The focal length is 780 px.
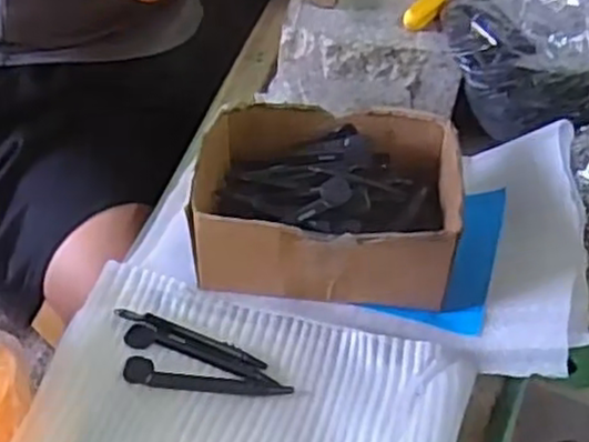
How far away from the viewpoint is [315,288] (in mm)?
490

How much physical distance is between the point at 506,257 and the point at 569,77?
135 millimetres

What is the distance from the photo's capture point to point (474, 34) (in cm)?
55.0

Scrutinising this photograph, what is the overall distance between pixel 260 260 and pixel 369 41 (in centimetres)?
20.4

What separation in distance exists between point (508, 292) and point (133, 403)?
9.33 inches

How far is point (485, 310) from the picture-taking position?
0.49 m

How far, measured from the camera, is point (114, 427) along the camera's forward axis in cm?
42.5

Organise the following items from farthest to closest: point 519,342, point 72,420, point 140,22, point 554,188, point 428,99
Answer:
point 140,22 → point 428,99 → point 554,188 → point 519,342 → point 72,420

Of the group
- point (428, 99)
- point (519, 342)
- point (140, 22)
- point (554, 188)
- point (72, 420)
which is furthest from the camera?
point (140, 22)

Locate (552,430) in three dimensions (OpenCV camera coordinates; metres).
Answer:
(0.129, 0.104, 0.398)

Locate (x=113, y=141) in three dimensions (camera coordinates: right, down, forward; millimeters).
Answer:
(-176, -77, 757)

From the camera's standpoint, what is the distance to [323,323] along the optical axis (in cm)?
48.4

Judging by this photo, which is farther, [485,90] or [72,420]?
[485,90]

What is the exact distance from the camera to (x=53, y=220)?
69.3 centimetres

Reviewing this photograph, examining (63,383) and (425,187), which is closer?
(63,383)

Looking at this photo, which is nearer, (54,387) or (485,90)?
(54,387)

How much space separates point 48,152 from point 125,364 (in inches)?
12.77

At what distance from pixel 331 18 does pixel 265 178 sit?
15.6 centimetres

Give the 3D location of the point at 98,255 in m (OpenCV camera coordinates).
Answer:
(-0.169, 0.030, 0.669)

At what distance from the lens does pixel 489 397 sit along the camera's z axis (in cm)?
46.8

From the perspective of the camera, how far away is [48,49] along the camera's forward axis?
749 millimetres

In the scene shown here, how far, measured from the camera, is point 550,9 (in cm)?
52.6

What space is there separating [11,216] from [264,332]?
331 mm
